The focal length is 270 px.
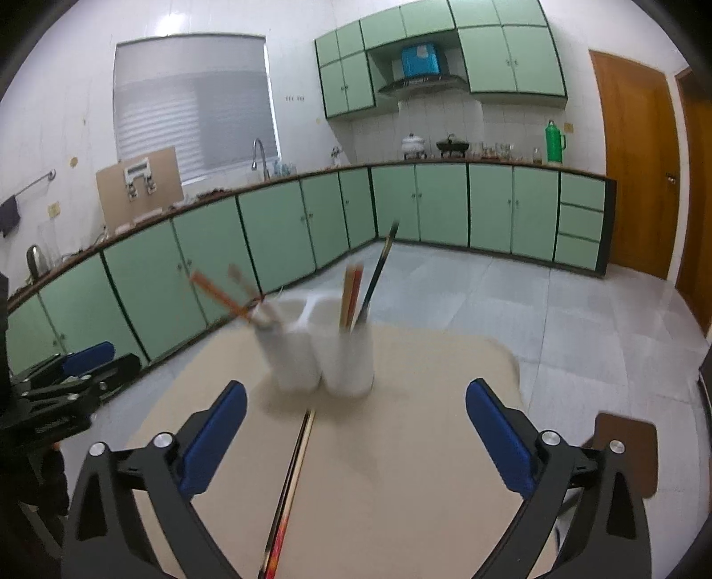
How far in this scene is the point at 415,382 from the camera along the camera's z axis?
35.9cm

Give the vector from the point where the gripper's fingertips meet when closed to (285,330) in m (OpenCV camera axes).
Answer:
(-0.081, -0.006, 0.171)

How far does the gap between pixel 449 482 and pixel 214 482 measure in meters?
0.265

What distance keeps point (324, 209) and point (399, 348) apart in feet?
5.883

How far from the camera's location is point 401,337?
449 millimetres

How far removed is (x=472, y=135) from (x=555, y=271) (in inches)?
57.20

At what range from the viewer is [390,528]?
0.624 ft

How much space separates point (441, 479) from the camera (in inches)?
9.01

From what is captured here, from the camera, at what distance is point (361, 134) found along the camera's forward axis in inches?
107.61

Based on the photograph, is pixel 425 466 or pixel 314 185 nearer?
pixel 425 466

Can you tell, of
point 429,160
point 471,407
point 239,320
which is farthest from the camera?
point 429,160

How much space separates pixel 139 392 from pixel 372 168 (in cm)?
250.3

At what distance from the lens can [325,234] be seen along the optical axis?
207.9 centimetres

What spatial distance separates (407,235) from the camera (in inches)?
96.54

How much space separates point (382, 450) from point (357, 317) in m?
0.153

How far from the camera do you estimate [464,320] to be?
1.331 metres

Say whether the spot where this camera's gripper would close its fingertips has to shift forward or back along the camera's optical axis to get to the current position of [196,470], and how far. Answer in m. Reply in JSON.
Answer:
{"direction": "back", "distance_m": 0.068}

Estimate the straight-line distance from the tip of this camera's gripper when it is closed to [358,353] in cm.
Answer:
18.3

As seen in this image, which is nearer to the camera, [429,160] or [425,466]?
[425,466]

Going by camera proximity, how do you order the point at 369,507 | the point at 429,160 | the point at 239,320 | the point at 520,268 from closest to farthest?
the point at 369,507 → the point at 239,320 → the point at 520,268 → the point at 429,160

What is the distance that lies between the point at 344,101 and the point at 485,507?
3001 millimetres

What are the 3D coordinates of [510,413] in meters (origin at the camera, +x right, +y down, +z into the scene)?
(0.053, 0.038, 0.077)

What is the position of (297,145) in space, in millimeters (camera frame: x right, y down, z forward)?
(-559, -1508, 2272)

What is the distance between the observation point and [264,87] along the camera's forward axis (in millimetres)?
1781

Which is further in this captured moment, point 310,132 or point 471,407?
point 310,132

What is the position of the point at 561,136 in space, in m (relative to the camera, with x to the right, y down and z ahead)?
(1.473, -1.192, 1.260)

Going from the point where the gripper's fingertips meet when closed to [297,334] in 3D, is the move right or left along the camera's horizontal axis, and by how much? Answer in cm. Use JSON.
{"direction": "left", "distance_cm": 6.7}
